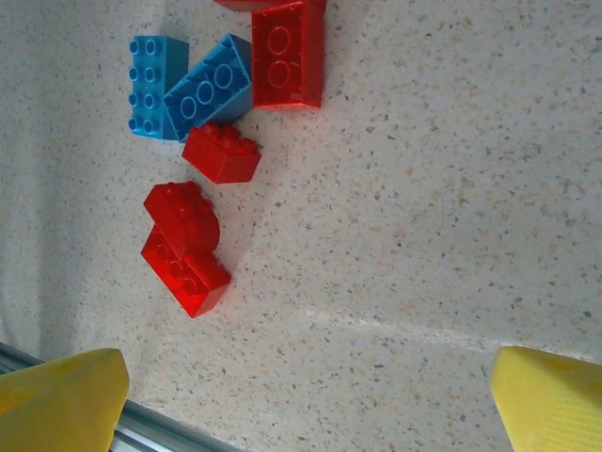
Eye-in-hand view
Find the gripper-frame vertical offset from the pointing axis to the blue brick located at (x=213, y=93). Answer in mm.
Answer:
49 millimeters up.
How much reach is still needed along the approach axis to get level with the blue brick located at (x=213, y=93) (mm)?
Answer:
152 millimeters.
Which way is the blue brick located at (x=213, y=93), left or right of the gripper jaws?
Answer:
Left.
